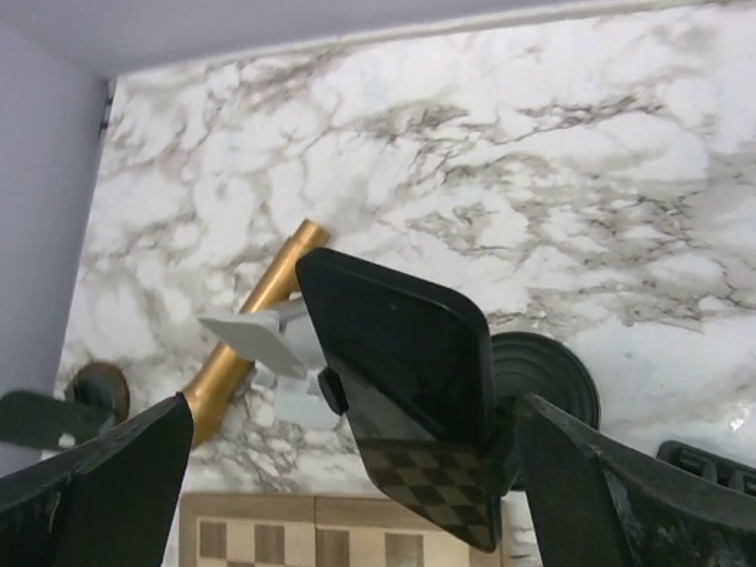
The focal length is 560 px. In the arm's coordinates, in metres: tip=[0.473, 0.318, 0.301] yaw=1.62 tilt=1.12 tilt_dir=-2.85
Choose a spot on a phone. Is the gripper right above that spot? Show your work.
Phone: pixel (404, 341)
Where the gripper would land: (424, 418)
Offset right in the image ≈ 0.004 m
Offset up in the image ≈ 0.023 m
Image right, in the arm's axes = (cos(yaw), sin(yaw)) = (cos(1.62), sin(1.62)) = (-0.049, 0.999)
Image up, in the arm's axes = (-sin(yaw), cos(yaw)) = (-0.999, -0.049)
Move = offset right × image right + offset up × image up = 0.004 × (-0.049, 0.999) + 0.023 × (-0.999, -0.049) = (-0.023, 0.003) m
Target = tip + move = (0.473, 0.318) + (-0.023, 0.003) = (0.450, 0.321) m
Distance to move = √((-0.023)² + 0.003²) = 0.023 m
Lined up (within 0.02 m)? 0.023 ≥ 0.02, so no
